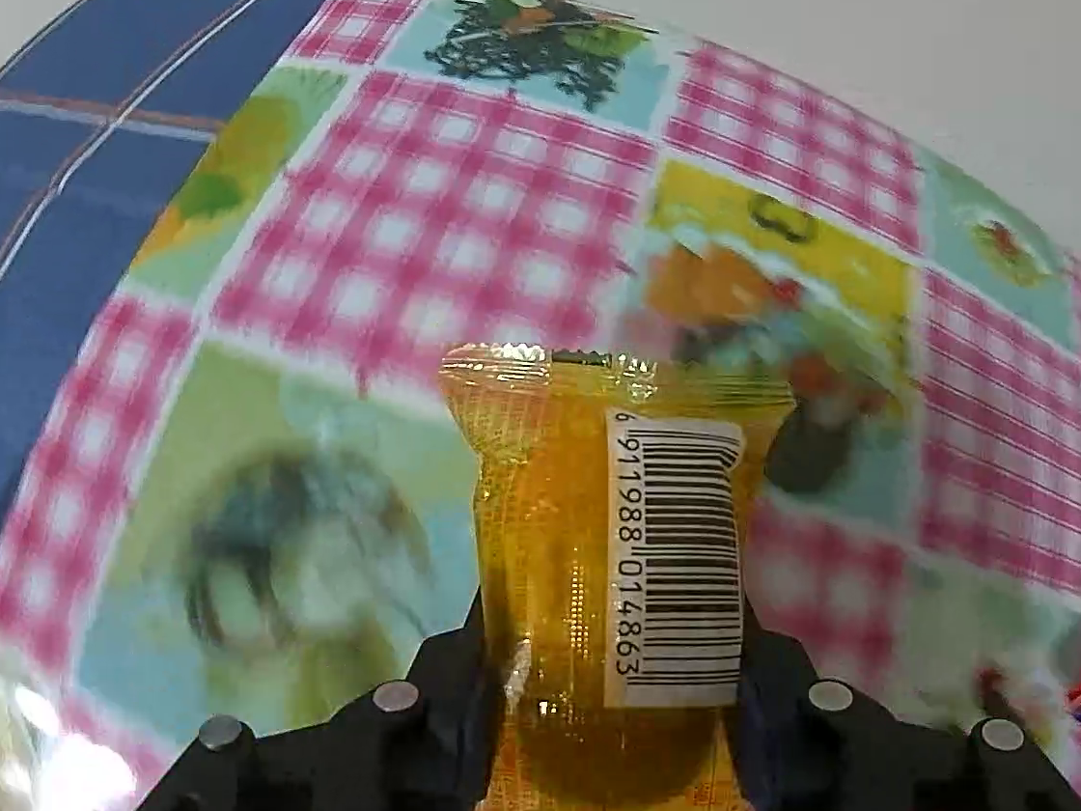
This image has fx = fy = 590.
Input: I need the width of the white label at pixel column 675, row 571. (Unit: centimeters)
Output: 2.1 cm
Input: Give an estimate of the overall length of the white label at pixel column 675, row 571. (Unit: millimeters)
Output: 47 mm
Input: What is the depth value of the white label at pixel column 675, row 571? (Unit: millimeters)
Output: 89 mm
